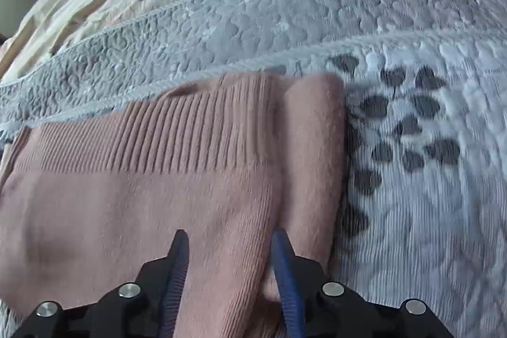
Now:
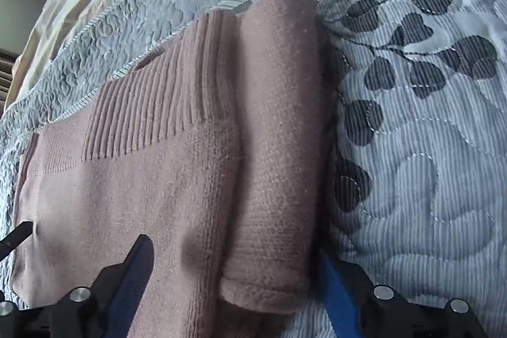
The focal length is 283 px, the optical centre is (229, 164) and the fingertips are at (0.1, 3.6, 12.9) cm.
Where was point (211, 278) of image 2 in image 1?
[257, 279]
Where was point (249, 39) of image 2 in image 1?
[295, 109]
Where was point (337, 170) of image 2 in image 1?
[346, 211]
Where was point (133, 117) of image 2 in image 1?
[172, 141]
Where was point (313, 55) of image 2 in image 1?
[342, 133]
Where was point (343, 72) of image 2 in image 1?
[356, 144]
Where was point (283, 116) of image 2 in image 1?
[320, 173]
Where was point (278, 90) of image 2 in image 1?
[318, 154]
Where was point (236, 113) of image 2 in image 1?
[280, 162]
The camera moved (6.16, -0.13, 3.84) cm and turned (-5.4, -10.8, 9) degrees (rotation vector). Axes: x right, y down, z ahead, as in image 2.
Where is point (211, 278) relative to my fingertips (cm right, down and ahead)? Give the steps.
Same point in image 1: (257, 279)
Lens distortion: small
Corrected for the turn = (257, 279) rotated by (5.4, 10.8, -9) degrees = (327, 243)
Parallax in x = 327 − 211 = 116 px
Pixels from centre = 327 − 229 = 98 px
Depth = (focal length × move right − pixels from centre × move ahead) ÷ parallax = (283 × 6.16 − 98 × 3.84) ÷ 116 = (1743.28 − 376.32) ÷ 116 = 1366.96 ÷ 116 = 11.8 cm
Right of the camera ≈ -0.8 cm
Down from the camera ≈ 5.0 cm
Offset = (right, down, depth) − fingertips = (-0.8, 5.0, 11.8) − (0.1, 3.6, 12.9) = (-0.9, 1.4, -1.1) cm
If I closed now, would that point be between the fingertips? maybe
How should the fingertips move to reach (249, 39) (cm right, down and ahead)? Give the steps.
Same point in image 1: (295, 109)
Lens distortion: small
Corrected for the turn = (295, 109) rotated by (5.4, 10.8, -9) degrees = (344, 61)
Parallax in x = 344 − 249 = 95 px
Pixels from centre = 344 − 229 = 115 px
Depth = (focal length × move right − pixels from centre × move ahead) ÷ parallax = (283 × 6.16 − 115 × 3.84) ÷ 95 = (1743.28 − 441.6) ÷ 95 = 1301.68 ÷ 95 = 13.7 cm
Right of the camera ≈ 1.0 cm
Down from the camera ≈ -6.5 cm
Offset = (right, down, depth) − fingertips = (1.0, -6.5, 13.7) − (0.1, 3.6, 12.9) = (0.9, -10.1, 0.8) cm
If I closed now, would that point be between the fingertips? no
